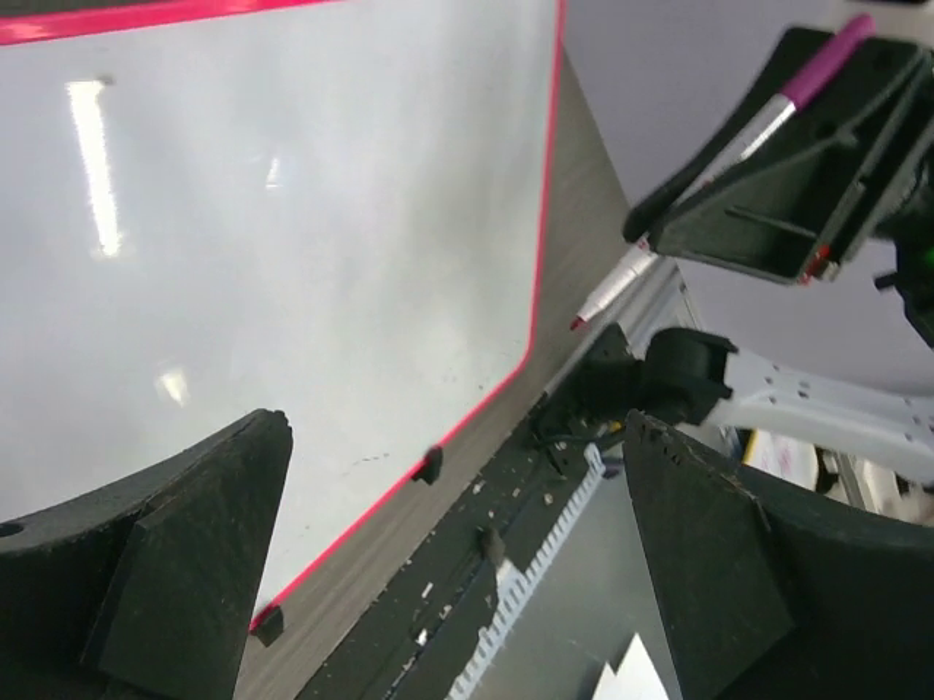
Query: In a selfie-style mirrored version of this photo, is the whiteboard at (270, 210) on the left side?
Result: no
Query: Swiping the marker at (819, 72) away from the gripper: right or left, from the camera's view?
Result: right
